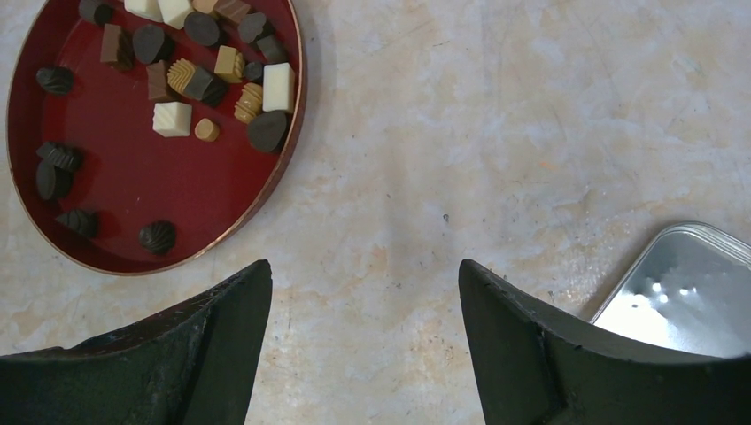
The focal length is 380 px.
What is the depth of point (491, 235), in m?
0.26
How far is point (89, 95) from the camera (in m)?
0.36
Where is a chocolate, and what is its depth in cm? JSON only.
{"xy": [152, 42], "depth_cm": 32.3}
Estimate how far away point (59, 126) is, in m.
0.37
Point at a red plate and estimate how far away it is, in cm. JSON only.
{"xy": [197, 183], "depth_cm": 32.1}
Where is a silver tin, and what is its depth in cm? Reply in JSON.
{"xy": [677, 305], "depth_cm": 22.6}
